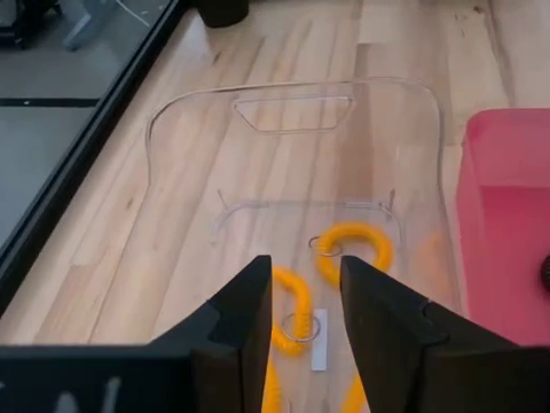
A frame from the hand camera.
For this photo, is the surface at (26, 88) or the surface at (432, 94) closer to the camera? The surface at (432, 94)
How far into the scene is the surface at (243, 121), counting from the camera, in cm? Around 37.7 cm
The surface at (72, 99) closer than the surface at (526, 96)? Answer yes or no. No
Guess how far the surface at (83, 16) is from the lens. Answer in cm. Around 270.5 cm
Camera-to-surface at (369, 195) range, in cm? Around 30.1 cm
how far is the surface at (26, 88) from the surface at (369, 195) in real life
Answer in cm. Around 264.3 cm
